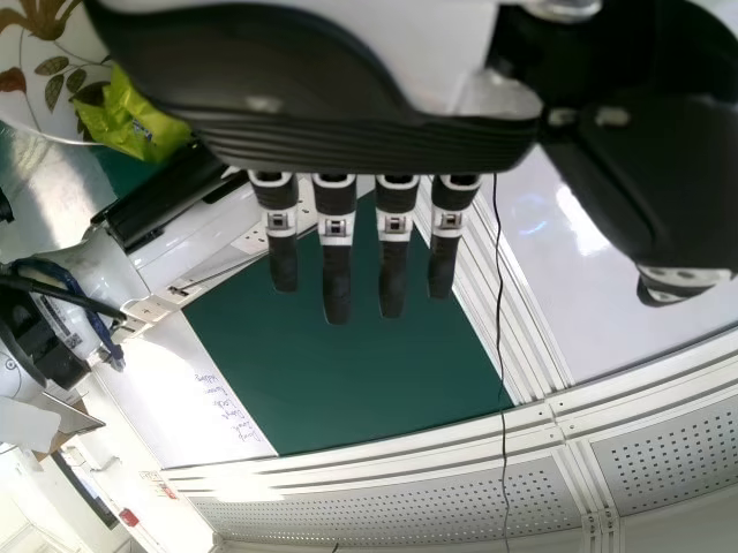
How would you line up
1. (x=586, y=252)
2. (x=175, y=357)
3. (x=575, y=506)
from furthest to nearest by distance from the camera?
(x=175, y=357), (x=575, y=506), (x=586, y=252)

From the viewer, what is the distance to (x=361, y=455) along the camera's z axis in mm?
855

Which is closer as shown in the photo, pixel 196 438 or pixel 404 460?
pixel 404 460

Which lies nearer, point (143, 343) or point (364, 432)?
point (364, 432)

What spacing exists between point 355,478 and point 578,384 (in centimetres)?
50.7

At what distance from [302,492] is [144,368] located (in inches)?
19.93

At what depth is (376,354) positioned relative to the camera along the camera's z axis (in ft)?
2.486

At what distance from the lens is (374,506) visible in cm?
90.9

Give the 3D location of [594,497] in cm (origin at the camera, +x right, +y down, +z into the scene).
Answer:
(41.2, 44.8, 72.6)

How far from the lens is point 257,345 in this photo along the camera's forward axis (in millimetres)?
847

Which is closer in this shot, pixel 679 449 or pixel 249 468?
pixel 679 449

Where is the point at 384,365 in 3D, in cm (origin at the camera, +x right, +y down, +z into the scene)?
(1.1, 17.7, 76.0)

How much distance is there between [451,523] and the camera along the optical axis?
0.859 metres

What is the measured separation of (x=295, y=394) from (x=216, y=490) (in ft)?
1.854

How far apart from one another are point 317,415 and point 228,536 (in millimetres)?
781

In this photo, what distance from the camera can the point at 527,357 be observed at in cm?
68.3

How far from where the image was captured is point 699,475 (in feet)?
2.084

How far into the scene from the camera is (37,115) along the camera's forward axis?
13.7 cm

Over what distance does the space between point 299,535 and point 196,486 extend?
0.350 meters

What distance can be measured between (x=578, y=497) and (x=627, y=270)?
463 millimetres

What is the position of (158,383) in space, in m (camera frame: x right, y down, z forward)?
(-0.557, 0.305, 1.035)

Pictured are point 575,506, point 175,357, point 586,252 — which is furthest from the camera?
point 175,357

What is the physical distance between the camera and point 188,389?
0.992 metres
